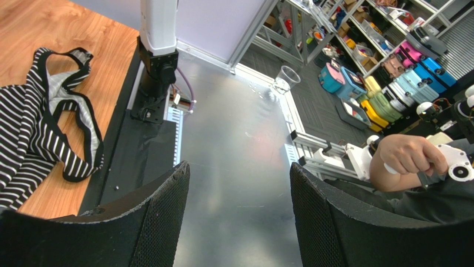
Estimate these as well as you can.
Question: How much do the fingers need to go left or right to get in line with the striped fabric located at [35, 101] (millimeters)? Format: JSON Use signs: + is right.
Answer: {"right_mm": -329}

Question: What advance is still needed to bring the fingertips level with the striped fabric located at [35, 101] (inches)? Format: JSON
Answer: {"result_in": 7.9}

